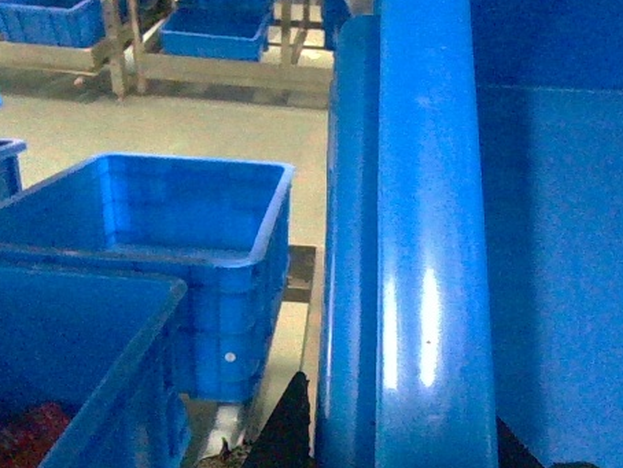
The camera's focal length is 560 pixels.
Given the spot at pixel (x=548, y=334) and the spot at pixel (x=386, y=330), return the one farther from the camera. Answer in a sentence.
Measured from the camera, the farther of the spot at pixel (x=548, y=334) and the spot at pixel (x=386, y=330) is the spot at pixel (x=548, y=334).
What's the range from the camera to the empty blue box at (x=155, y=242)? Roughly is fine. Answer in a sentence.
The range from the camera to the empty blue box at (x=155, y=242) is 95 centimeters.
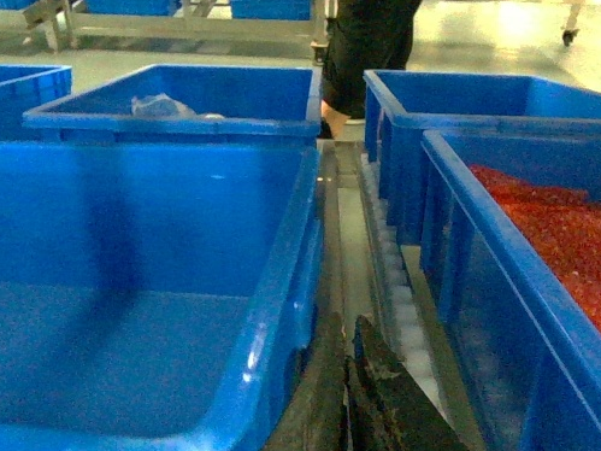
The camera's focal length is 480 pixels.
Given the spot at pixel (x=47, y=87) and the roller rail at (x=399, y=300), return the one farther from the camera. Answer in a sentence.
Measured from the camera, the farther of the spot at pixel (x=47, y=87) and the roller rail at (x=399, y=300) is the spot at pixel (x=47, y=87).
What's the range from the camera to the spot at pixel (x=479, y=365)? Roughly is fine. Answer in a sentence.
The range from the camera to the spot at pixel (x=479, y=365) is 37 centimeters.
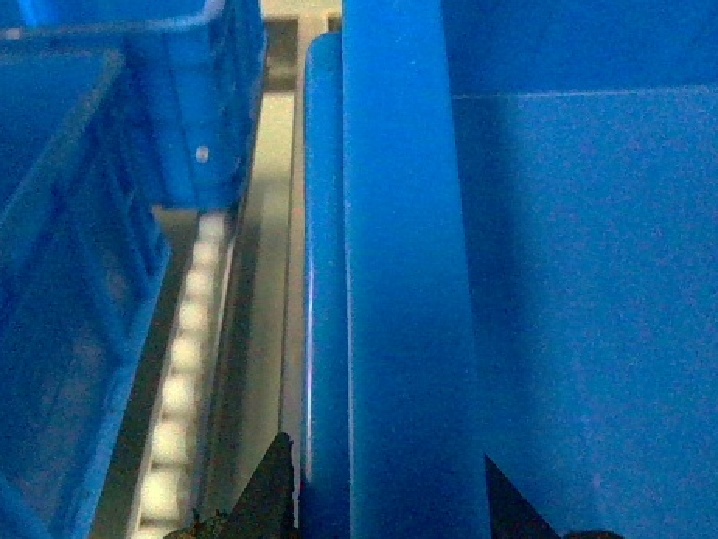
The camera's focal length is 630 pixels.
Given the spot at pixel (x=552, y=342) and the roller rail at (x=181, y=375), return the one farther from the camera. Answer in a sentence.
Measured from the camera, the farther of the spot at pixel (x=552, y=342) and the roller rail at (x=181, y=375) is the roller rail at (x=181, y=375).
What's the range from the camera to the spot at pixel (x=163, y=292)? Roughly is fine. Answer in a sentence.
The range from the camera to the spot at pixel (x=163, y=292) is 51 centimeters.
